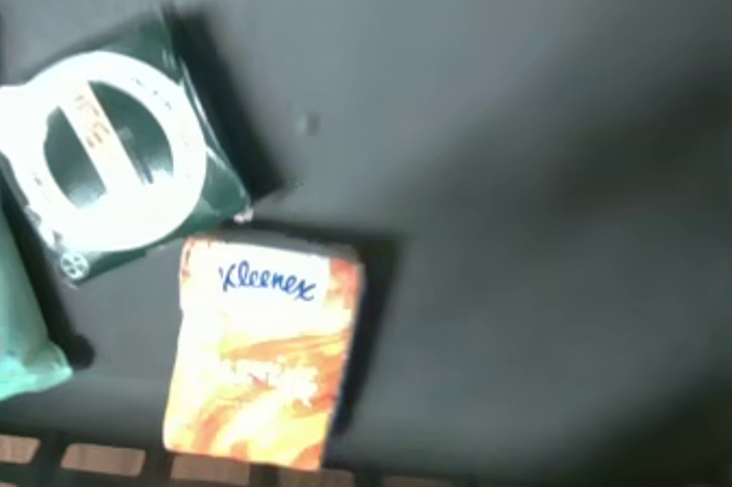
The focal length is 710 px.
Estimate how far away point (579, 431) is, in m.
0.255
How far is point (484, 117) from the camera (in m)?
0.222
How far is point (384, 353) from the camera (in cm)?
24.6
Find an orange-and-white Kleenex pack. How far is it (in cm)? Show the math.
Location: (269, 293)
Edges: (181, 337), (344, 360)
Size in pixels = sqrt((344 - 181)**2 + (360 - 337)**2) = 165 px
Actual size ~ 5.1 cm
Distance from the camera = focal length * actual size / size in pixels = 710 * 5.1 / 165 = 21.9 cm
